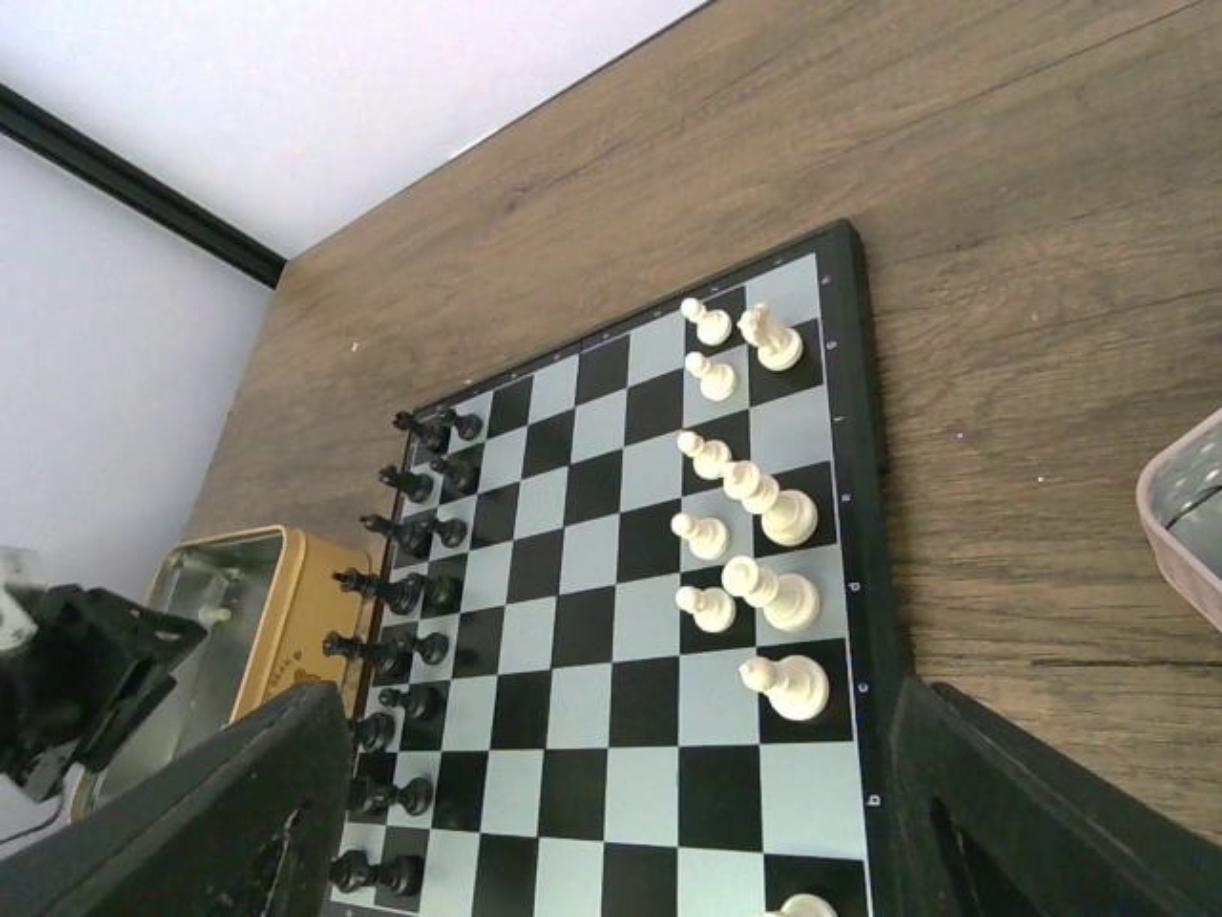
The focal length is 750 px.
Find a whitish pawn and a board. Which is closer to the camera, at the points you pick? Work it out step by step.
Whitish pawn: pixel (715, 325), depth: about 31.8 cm
Board: pixel (600, 755), depth: about 27.9 cm
Compare the depths: 27.9 < 31.8
Closer to the camera: board
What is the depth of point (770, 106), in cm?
38.8
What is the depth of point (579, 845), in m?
0.270
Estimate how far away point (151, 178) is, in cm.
74.3
